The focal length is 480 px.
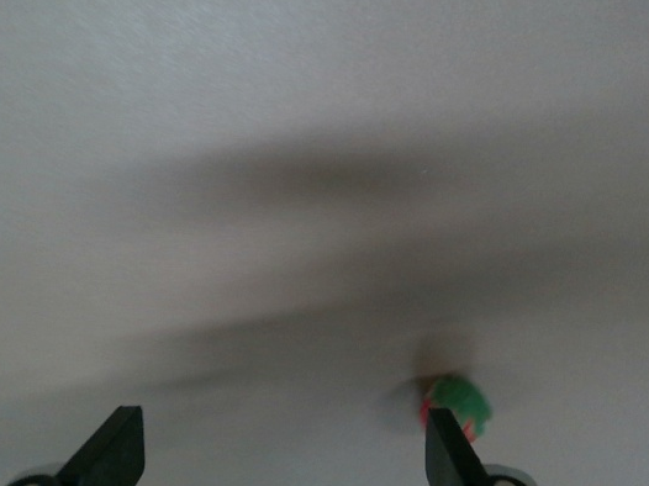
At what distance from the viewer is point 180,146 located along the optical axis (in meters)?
0.191

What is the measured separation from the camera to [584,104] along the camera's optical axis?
0.200 meters

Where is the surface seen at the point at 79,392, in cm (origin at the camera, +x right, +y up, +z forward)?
(-11.4, -6.9, 21.9)

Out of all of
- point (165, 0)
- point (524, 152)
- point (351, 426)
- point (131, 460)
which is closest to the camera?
point (131, 460)

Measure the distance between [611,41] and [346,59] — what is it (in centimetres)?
10.9

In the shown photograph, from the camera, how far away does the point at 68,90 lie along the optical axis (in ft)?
0.596

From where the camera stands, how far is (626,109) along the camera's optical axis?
0.663 feet

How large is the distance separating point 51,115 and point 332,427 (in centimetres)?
18.6

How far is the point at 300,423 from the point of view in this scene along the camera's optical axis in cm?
23.3

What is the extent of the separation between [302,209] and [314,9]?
0.257ft

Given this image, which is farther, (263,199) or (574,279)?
(574,279)

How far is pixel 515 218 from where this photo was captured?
0.212 m

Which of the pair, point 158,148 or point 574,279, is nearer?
point 158,148

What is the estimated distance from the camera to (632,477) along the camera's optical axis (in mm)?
260

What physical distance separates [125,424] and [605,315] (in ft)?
0.702

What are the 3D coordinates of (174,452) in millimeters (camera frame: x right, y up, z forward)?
(-73, -102, 232)

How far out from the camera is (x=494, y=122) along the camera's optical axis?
0.653 feet

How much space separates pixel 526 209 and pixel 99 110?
18.3cm

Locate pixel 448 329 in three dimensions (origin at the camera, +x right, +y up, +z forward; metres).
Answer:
(0.058, -0.041, 0.225)

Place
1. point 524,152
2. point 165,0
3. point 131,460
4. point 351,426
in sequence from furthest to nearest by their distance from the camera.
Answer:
1. point 351,426
2. point 524,152
3. point 165,0
4. point 131,460

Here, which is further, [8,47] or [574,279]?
[574,279]

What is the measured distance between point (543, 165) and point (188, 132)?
0.493 feet

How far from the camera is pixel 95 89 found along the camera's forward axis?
0.599 feet
